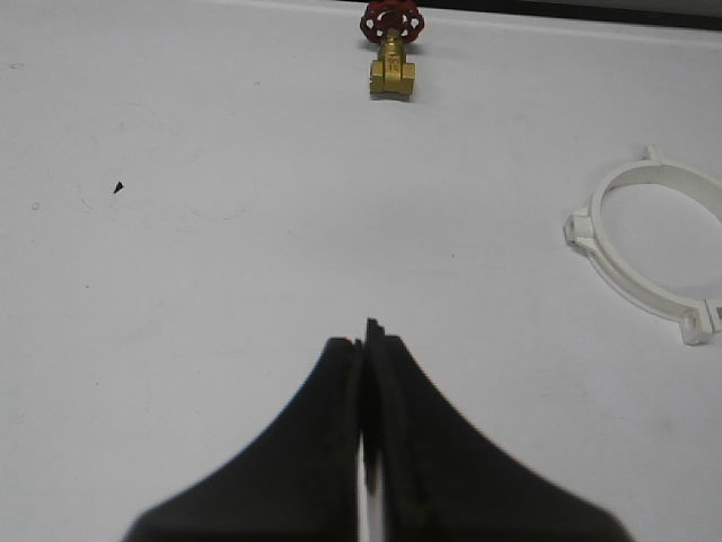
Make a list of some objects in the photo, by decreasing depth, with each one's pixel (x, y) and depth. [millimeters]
brass valve: [390, 71]; 435 mm
white plastic ring: [698, 320]; 344 mm

